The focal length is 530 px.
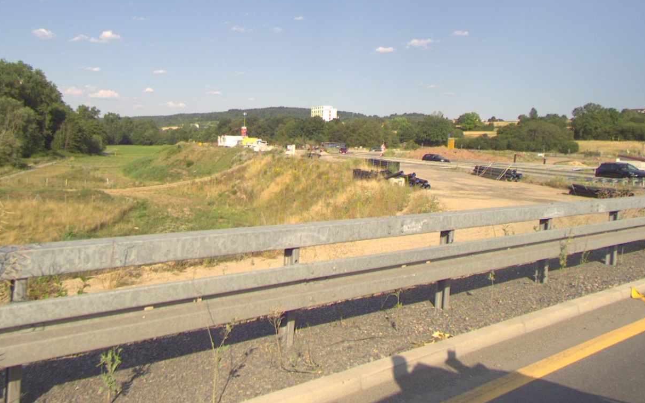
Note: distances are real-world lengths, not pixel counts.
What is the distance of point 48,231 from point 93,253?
62.2 feet

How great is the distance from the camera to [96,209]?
60745 mm

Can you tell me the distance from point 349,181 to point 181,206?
95.6 ft

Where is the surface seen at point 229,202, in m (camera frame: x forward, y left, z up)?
(68.38, 12.21, -0.11)

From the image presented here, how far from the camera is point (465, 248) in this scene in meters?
12.6

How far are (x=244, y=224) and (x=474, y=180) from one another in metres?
21.8

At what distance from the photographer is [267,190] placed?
70434 mm

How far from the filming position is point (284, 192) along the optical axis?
203 ft

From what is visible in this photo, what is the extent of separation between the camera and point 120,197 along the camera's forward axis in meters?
72.8

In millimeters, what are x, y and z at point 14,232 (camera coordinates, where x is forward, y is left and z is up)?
(41766, 25718, -2605)

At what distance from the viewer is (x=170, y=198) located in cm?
7167

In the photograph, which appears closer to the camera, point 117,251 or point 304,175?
point 117,251

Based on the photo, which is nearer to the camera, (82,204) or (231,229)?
(231,229)

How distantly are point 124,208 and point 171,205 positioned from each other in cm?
791

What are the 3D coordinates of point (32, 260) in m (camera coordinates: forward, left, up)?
(27.56, 15.83, -3.17)

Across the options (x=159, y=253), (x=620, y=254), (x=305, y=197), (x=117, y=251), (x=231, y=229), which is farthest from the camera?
(x=305, y=197)

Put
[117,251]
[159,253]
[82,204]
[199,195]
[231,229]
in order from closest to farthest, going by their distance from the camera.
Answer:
[117,251]
[159,253]
[231,229]
[82,204]
[199,195]

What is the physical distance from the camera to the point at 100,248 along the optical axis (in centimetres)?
3159

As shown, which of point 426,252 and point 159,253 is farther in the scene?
point 159,253

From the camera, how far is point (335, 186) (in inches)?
1845

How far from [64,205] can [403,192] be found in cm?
4801

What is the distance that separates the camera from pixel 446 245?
1307 cm

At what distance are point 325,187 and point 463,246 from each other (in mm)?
39060
